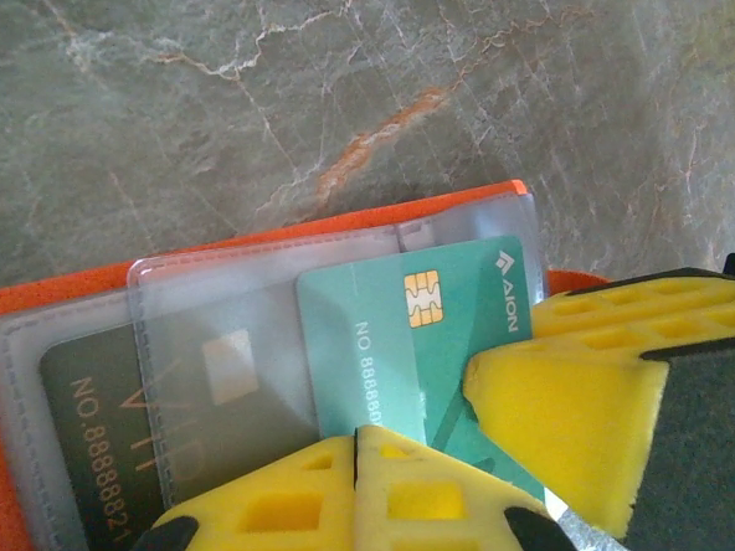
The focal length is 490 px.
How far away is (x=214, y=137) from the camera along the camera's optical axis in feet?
0.296

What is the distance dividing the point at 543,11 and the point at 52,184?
168mm

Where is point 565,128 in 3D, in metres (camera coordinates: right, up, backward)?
(0.072, 0.054, -0.178)

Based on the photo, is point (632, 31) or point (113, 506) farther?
point (632, 31)

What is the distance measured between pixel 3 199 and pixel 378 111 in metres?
0.079

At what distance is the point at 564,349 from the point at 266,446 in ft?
0.202

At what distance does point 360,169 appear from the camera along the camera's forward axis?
11.3cm

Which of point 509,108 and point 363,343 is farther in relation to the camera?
point 509,108

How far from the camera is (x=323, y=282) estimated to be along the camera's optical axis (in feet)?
0.300

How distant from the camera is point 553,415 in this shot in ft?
0.308

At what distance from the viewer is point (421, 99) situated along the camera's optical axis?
128mm

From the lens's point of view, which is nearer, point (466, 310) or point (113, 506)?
point (113, 506)

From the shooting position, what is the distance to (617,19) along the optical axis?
214 mm

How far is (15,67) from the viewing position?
0.071 m

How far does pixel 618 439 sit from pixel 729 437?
0.017m

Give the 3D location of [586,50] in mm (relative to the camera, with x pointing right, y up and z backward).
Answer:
(87, 89, -193)

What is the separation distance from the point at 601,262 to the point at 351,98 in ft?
0.421

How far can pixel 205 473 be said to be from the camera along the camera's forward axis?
7.7cm

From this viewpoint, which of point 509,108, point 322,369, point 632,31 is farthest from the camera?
point 632,31

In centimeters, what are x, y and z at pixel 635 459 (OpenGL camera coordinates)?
(4.6, -3.2, -8.5)

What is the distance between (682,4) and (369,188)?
0.887 feet

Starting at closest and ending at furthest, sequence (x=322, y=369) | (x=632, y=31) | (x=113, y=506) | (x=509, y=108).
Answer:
(x=113, y=506) → (x=322, y=369) → (x=509, y=108) → (x=632, y=31)

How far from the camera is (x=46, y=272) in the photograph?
7.2 cm
